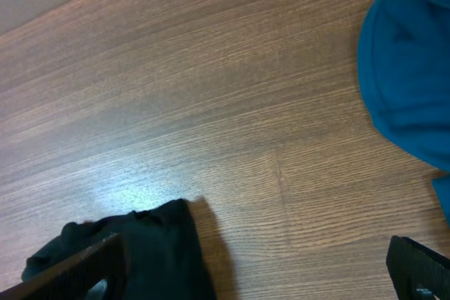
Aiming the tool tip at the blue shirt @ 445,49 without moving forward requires 15 centimeters to the right and 5 centimeters up.
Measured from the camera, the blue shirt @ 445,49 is 23 centimeters away.
